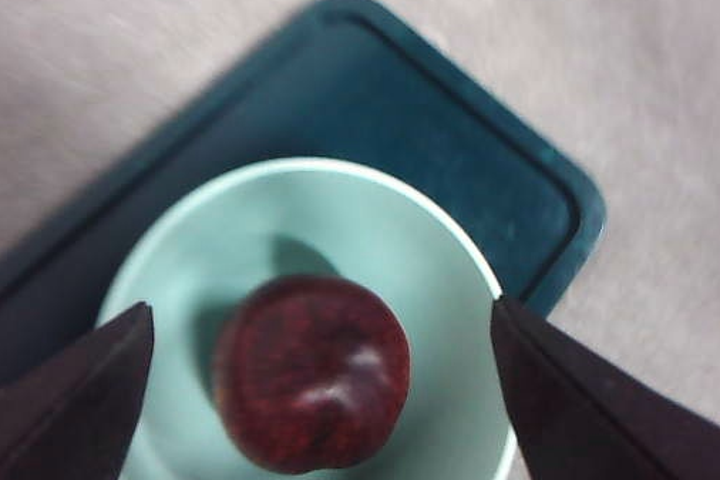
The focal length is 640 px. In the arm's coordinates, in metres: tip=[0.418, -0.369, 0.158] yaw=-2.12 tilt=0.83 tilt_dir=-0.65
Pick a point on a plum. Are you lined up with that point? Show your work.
Plum: at (310, 373)
Going straight down, the gripper lands at: (305, 374)
Gap right in the picture ~ 0.002 m
Gap up in the picture ~ 0.000 m
Picture right, in the arm's axes = (cos(yaw), sin(yaw)) = (cos(-2.12), sin(-2.12)) = (-0.522, -0.853)
Picture up, in the arm's axes = (-sin(yaw), cos(yaw)) = (0.853, -0.522)
Move = gap right * picture right + gap up * picture up = 0.002 * (-0.522, -0.853) + 0.000 * (0.853, -0.522) = (-0.001, -0.002) m
Target = tip + move = (0.418, -0.369) + (-0.001, -0.002) = (0.417, -0.371) m
Length of the move = sqrt((-0.001)**2 + (-0.002)**2) = 0.002 m
Lined up (within 0.02 m)? 0.002 < 0.02, so yes
